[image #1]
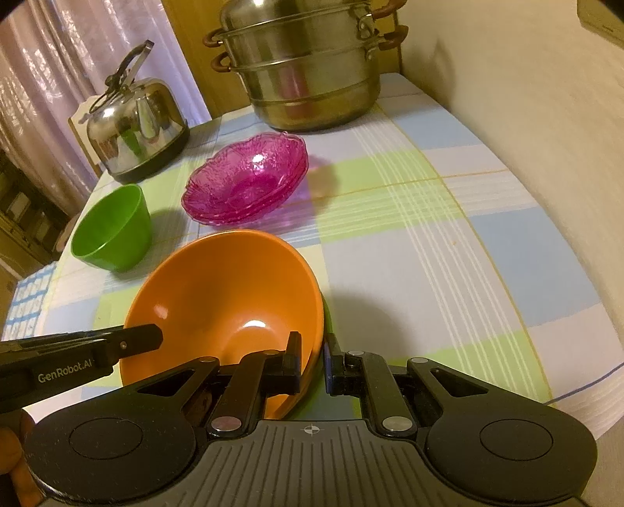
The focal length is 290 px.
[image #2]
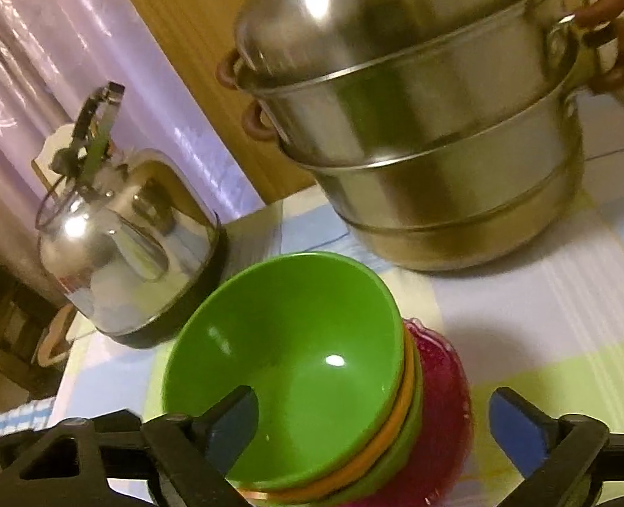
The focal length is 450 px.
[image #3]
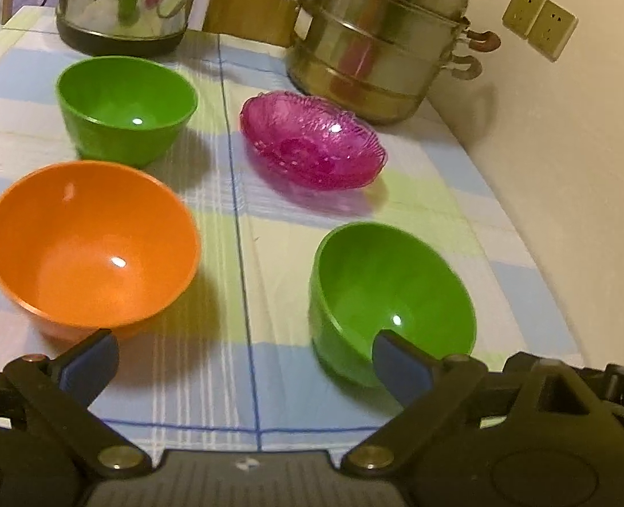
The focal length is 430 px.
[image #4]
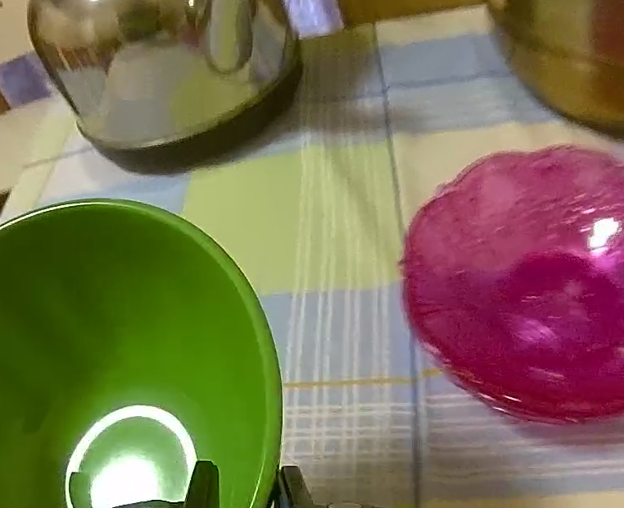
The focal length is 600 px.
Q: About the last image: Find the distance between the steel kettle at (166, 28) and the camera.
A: It's roughly 447 millimeters from the lens.
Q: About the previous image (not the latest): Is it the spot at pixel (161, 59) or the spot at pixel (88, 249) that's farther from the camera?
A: My answer is the spot at pixel (161, 59).
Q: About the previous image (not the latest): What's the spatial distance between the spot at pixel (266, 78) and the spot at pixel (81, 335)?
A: Approximately 565 millimeters.
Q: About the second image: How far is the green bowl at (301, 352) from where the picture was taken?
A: Around 320 millimeters.
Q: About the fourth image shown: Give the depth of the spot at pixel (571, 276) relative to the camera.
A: It's 351 millimeters away.
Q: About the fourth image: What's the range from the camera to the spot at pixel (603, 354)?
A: It's about 304 millimeters away.
